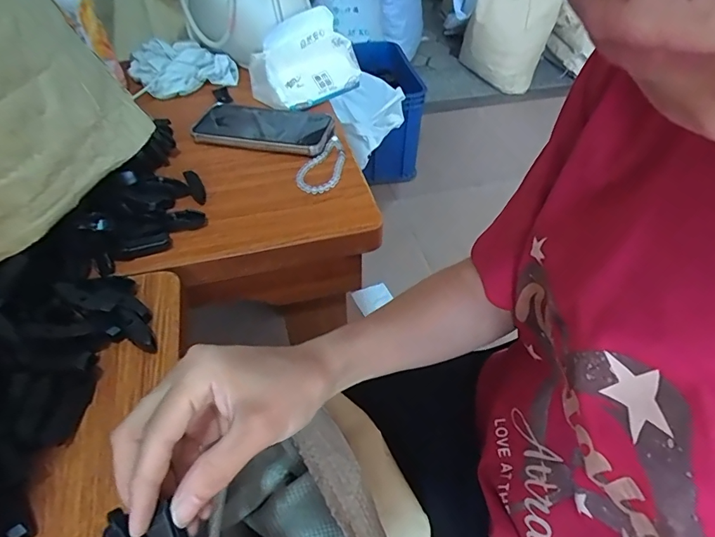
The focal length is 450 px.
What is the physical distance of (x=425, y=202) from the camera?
1528mm

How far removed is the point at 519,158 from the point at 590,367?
1660 mm

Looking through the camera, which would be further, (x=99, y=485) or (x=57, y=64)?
(x=57, y=64)

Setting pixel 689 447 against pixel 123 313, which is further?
pixel 123 313

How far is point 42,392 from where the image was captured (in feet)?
1.034

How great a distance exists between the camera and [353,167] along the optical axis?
0.518 m

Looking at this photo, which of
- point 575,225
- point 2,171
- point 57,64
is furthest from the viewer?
point 57,64

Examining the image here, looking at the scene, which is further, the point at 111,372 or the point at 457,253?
the point at 457,253

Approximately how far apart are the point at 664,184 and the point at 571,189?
0.058 metres

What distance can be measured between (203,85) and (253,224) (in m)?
0.315

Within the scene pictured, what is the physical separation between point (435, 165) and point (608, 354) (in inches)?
56.19

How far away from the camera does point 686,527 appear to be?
175 millimetres

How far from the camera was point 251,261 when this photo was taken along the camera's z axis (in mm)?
439

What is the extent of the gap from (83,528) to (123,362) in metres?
0.114

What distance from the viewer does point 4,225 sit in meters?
0.349

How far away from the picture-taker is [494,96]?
6.043 feet

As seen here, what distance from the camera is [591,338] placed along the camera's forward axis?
216mm

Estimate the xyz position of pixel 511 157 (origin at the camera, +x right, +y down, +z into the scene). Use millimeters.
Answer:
(588, -426, 1719)

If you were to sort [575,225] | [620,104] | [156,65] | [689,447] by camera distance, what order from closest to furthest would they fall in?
[689,447], [620,104], [575,225], [156,65]

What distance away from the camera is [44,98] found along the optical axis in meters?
0.366

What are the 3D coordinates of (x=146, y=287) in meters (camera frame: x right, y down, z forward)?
(-0.186, 0.017, 0.394)

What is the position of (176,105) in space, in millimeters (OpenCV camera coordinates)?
(-250, -225, 621)

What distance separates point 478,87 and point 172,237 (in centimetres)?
176.1
